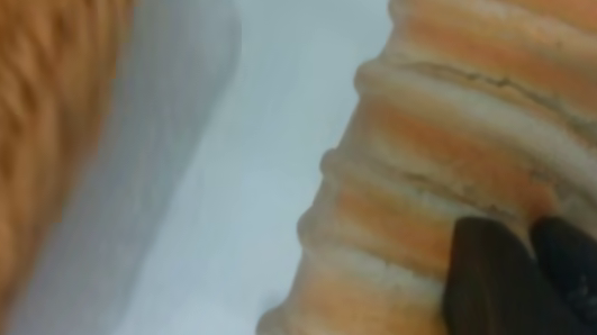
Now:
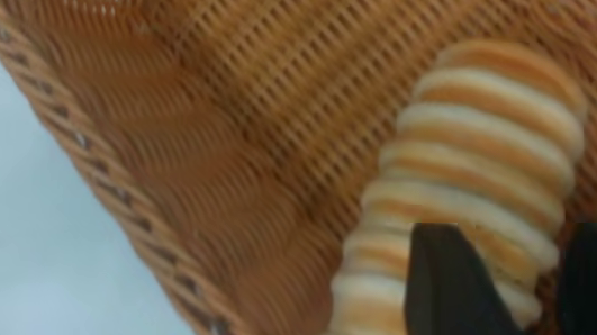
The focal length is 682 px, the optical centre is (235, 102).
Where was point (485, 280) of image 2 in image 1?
on the gripper
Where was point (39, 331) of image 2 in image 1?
out of view
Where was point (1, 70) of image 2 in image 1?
out of view
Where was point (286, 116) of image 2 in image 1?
out of view
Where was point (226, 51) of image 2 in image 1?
out of view
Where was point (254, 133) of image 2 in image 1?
out of view
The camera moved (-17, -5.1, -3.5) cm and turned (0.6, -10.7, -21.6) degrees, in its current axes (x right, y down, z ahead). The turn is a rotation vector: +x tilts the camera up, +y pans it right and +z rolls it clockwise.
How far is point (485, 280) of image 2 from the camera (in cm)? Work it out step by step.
In image 1: it moves with the camera, so can't triangulate
Depth ~ 10.3 cm
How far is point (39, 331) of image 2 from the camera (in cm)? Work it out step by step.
In image 1: out of view, so can't triangulate
Depth ~ 33.4 cm
